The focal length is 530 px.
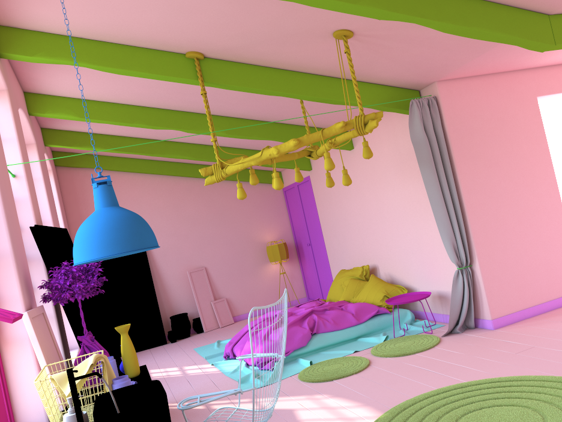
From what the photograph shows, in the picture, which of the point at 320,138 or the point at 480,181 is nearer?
the point at 320,138

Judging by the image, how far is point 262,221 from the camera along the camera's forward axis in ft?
38.1

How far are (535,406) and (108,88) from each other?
5.77 metres

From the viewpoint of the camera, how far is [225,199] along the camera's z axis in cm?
1143

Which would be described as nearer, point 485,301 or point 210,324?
point 485,301

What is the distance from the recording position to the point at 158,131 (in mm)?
8744

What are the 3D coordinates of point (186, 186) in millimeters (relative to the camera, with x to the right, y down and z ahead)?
(-1980, -508, 11198)

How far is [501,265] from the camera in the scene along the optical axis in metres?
6.16

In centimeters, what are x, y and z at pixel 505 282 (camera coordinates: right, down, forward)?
(262, 84, 615)

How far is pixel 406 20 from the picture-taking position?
418 centimetres

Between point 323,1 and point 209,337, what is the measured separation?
24.2 ft

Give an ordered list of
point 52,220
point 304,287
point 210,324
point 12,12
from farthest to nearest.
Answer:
point 304,287, point 210,324, point 52,220, point 12,12

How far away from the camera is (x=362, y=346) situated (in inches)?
261

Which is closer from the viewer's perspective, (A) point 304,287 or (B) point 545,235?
(B) point 545,235

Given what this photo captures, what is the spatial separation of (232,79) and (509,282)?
12.9ft

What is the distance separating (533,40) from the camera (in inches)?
176

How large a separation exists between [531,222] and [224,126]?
4.30 m

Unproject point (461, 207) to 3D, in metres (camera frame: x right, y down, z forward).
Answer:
(2.10, -0.04, 6.16)

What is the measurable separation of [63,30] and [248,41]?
1774 millimetres

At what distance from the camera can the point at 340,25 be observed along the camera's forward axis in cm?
488

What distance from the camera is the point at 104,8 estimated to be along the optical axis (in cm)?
472

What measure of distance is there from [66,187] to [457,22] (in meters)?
8.44

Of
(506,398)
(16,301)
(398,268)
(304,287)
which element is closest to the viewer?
(16,301)
